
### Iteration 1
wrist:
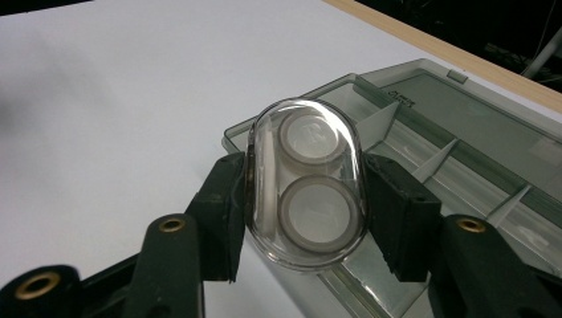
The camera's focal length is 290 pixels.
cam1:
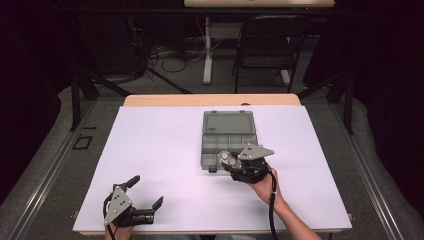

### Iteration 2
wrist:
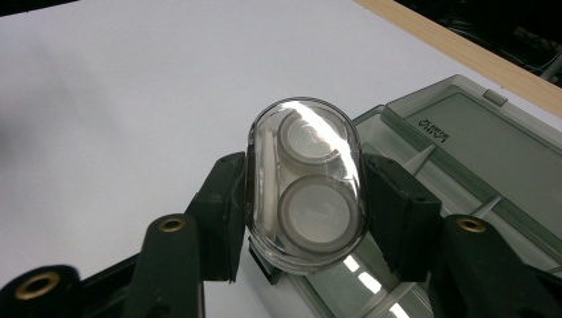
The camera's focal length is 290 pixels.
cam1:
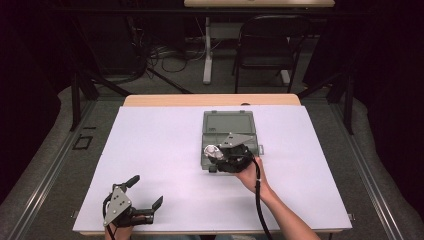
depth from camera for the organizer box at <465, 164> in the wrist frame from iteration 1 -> 20cm.
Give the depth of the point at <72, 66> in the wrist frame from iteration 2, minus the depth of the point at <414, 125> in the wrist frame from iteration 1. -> 7cm.
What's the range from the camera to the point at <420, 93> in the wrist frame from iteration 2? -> 25cm.
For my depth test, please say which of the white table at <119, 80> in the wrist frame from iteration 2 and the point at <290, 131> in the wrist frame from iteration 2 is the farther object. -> The white table at <119, 80> in the wrist frame from iteration 2.
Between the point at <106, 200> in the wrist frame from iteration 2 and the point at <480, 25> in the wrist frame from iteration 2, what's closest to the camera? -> The point at <106, 200> in the wrist frame from iteration 2.
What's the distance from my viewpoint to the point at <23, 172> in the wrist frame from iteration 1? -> 21cm.
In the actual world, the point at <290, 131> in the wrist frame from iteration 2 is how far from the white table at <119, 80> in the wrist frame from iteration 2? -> 26cm.
